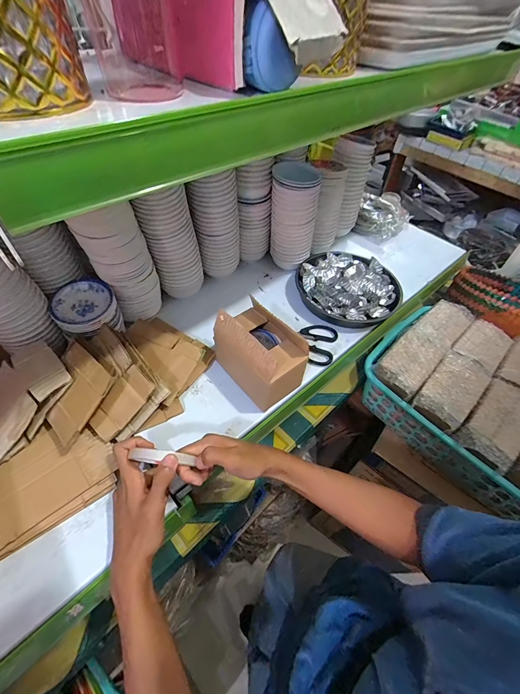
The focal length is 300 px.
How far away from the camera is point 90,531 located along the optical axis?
0.36 metres

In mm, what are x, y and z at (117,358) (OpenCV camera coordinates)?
(-199, 16, 422)

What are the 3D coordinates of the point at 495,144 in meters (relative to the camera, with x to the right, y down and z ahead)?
(1.354, -1.164, 1.740)

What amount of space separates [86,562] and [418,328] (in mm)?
681

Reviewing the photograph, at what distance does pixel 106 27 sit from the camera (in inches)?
12.77

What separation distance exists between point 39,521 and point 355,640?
0.39 meters

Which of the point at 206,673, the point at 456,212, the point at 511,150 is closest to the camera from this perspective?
the point at 206,673

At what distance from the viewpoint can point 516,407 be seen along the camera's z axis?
0.54 meters

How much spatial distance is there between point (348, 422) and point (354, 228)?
0.57 metres

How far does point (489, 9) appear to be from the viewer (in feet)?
1.71

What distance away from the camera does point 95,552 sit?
352 millimetres

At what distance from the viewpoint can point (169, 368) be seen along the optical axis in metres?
0.46

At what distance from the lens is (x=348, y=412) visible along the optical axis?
938 mm

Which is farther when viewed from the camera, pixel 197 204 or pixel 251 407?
pixel 197 204

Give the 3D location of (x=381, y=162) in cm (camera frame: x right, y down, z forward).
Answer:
(87.0, -131.5, 215.6)

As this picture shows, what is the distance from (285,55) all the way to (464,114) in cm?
214.6

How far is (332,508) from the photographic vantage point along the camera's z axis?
0.39 m

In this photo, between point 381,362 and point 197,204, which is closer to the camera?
point 197,204

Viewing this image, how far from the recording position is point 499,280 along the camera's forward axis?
2.631 feet

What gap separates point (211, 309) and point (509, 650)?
567mm

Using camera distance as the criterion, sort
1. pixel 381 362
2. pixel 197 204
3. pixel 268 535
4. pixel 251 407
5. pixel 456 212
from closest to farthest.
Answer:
1. pixel 251 407
2. pixel 197 204
3. pixel 381 362
4. pixel 268 535
5. pixel 456 212

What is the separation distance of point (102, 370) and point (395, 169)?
245.4cm

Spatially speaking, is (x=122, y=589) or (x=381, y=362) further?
(x=381, y=362)
